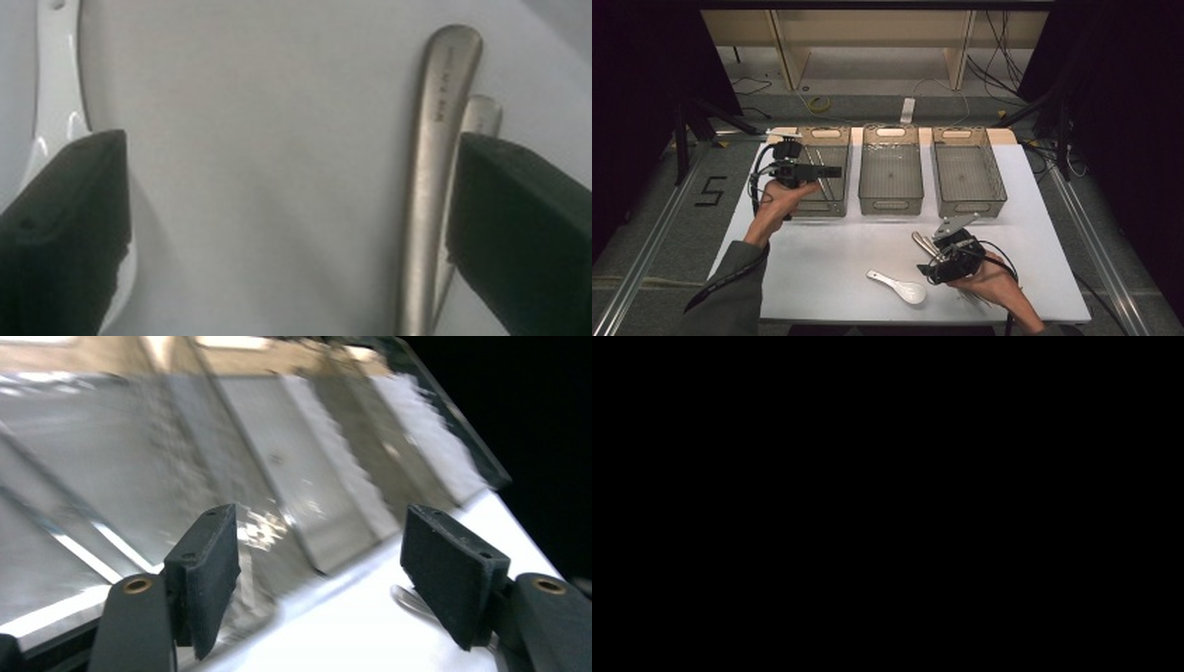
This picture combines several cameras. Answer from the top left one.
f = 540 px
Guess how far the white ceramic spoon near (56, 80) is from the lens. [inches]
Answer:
6.6 in
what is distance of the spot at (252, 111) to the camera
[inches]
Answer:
7.1 in
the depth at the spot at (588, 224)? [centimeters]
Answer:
7.3 cm
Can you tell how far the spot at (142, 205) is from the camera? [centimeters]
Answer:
16.9 cm
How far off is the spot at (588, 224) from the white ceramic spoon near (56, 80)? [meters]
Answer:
0.152 m
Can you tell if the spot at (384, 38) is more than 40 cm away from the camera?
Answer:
no
